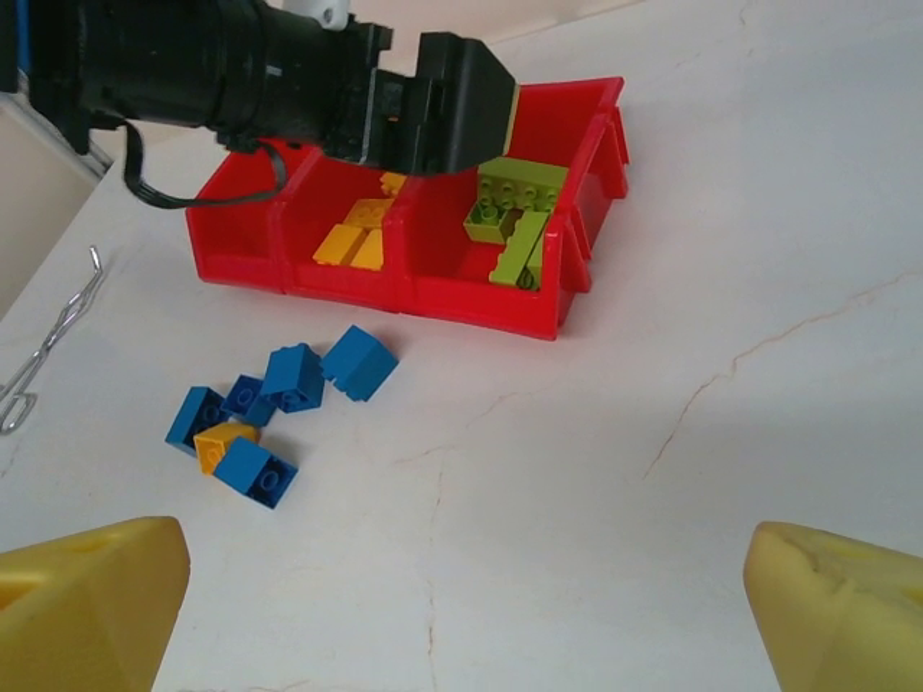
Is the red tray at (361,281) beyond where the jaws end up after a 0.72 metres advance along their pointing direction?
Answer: no
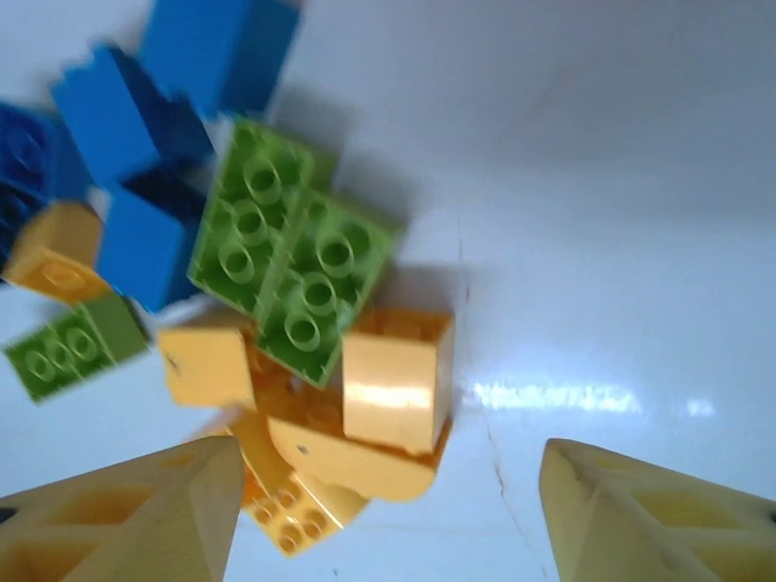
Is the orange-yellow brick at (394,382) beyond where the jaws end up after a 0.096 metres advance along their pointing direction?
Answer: no
